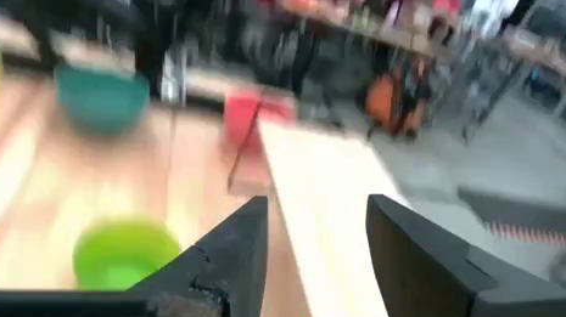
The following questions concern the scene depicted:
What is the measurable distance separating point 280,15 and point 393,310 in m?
3.207

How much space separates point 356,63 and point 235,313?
144.86 inches

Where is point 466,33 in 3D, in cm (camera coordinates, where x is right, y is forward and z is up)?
(160.3, 342.8, 109.4)

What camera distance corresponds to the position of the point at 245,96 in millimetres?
809

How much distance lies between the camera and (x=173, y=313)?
38 mm

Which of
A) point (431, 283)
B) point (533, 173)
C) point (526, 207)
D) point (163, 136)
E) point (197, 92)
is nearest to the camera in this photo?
point (431, 283)

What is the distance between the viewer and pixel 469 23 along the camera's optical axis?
339.2 centimetres

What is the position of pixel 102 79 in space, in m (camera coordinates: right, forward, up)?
(-0.345, 0.745, 0.152)

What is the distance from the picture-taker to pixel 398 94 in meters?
3.374

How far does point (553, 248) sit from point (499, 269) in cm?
326.8

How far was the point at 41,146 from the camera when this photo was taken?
1.919 feet

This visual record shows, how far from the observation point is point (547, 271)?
8.016 ft

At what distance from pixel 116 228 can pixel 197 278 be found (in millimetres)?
451

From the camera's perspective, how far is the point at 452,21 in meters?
3.459

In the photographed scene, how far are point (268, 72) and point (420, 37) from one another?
1438mm

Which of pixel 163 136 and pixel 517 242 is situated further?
pixel 517 242

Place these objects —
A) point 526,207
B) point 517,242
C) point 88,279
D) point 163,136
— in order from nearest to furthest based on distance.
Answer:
1. point 88,279
2. point 163,136
3. point 517,242
4. point 526,207

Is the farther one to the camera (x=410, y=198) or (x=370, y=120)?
(x=370, y=120)

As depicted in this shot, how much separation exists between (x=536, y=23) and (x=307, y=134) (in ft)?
18.494

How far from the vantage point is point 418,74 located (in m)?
3.448

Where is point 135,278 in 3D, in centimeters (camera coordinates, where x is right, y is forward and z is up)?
(-17.3, 46.5, -14.1)

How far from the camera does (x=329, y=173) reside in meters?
0.538

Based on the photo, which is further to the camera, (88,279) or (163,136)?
(163,136)
